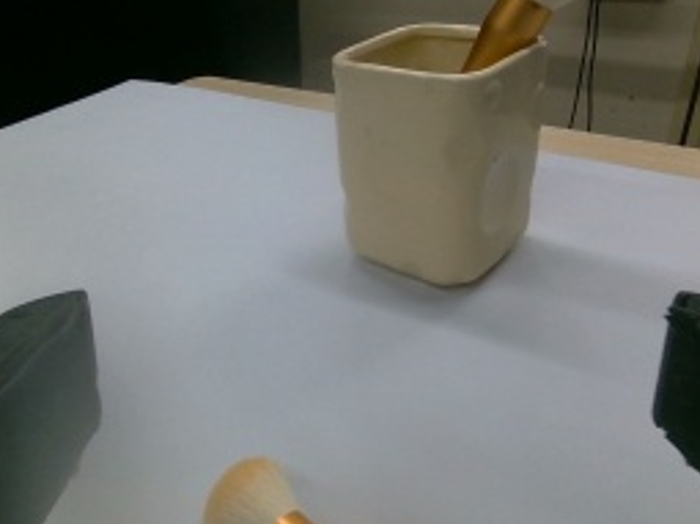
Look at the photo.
* **pixel (358,146) depth (from camera) (cm):** 28.6
* **d(pixel (240,141), pixel (188,305)) (cm):** 22.8
* **farther object (pixel (451,325) | pixel (671,111)):** pixel (671,111)
